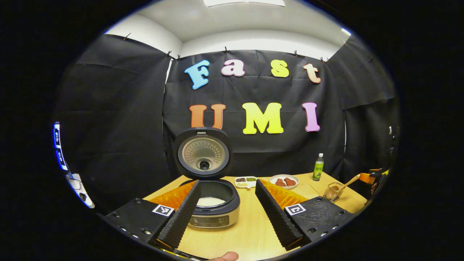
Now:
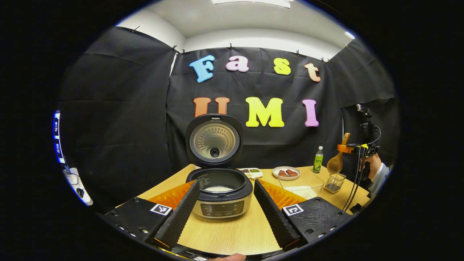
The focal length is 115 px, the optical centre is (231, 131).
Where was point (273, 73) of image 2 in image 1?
[270, 76]
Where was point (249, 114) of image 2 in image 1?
[247, 121]
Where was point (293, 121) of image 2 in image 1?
[292, 126]
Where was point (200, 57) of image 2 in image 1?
[195, 62]
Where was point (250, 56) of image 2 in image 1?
[246, 59]
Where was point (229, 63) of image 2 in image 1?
[224, 68]
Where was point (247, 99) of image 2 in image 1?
[244, 105]
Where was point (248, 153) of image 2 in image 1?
[246, 162]
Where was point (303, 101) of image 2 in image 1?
[303, 105]
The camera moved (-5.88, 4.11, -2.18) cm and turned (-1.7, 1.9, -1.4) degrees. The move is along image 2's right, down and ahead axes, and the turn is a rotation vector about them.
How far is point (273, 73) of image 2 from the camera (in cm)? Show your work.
Match in image 1: (270, 76)
Lens distortion: too large to triangulate
Depth ≈ 96.5 cm
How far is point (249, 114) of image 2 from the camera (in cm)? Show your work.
Match in image 1: (247, 121)
Lens distortion: small
With the camera's turn undone = (247, 121) rotated by (1.7, -1.9, 1.4) degrees = (243, 118)
Disparity in x = 243 - 249 = -6 px, too small to triangulate
Depth ≈ 99.9 cm
